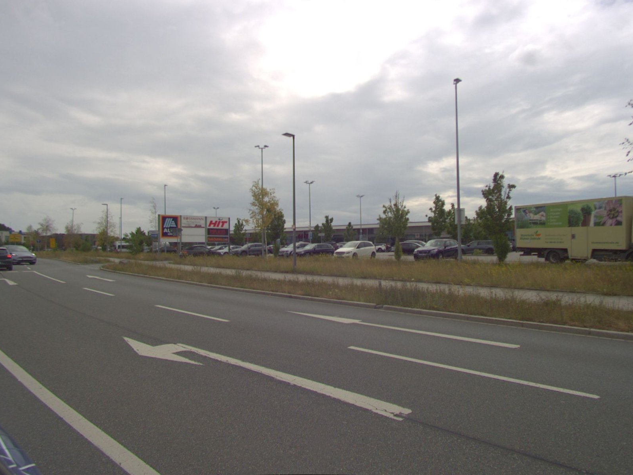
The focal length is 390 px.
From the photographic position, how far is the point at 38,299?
10.7 m

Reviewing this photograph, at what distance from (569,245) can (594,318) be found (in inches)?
652

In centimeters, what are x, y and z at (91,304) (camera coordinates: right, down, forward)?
(-572, 165, 989)

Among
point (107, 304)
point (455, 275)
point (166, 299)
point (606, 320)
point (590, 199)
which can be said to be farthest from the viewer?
point (590, 199)

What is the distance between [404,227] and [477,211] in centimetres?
485

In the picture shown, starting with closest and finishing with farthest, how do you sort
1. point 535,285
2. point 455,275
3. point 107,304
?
point 107,304
point 535,285
point 455,275

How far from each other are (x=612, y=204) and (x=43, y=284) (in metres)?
25.8

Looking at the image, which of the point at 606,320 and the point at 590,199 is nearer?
the point at 606,320

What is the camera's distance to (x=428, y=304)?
31.1 ft

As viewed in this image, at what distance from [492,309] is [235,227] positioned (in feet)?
209

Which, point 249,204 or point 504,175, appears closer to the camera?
point 504,175

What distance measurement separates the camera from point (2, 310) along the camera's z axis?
8.88 metres

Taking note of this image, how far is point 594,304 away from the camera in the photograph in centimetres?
907

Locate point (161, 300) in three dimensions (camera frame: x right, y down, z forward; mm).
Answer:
(-4394, 1728, 11056)

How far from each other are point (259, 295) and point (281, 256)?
60.0 ft

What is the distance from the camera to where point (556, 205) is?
884 inches

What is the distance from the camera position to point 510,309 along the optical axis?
30.3ft

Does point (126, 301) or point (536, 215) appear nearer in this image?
point (126, 301)

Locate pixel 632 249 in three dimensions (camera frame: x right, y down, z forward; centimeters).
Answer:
(1507, 54, 1920)

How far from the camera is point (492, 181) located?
68.7ft

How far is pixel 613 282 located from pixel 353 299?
29.0ft

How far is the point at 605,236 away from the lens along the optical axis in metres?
20.0

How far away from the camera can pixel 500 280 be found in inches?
569
